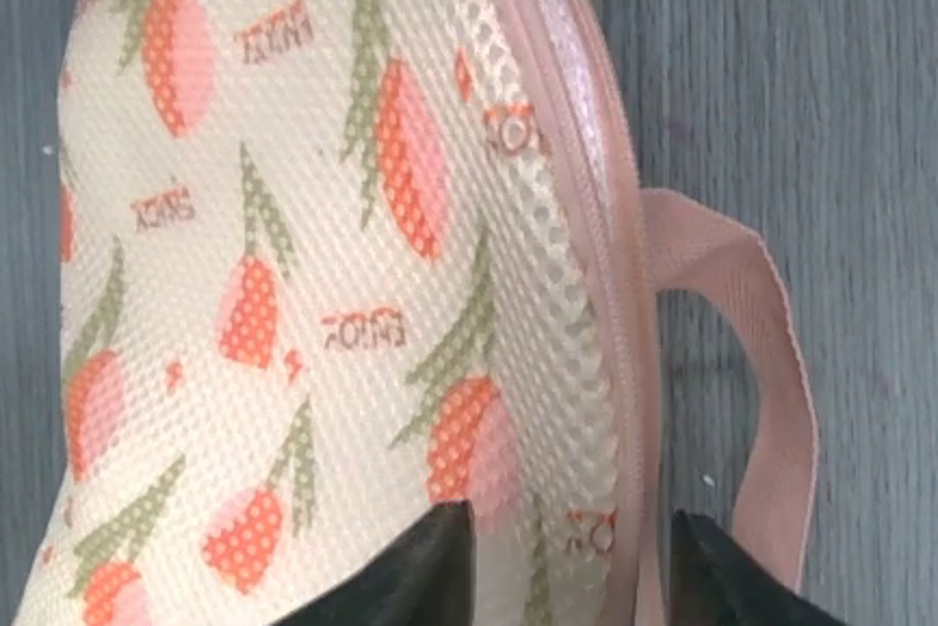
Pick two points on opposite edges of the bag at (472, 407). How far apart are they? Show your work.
Physical size ≈ 16.0 cm
Edges: (64, 365), (816, 444)
Size in pixels = √((816 − 64)² + (444 − 365)²) = 756 px
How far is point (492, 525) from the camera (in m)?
0.14
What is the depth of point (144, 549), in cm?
18.1
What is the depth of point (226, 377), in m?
0.17
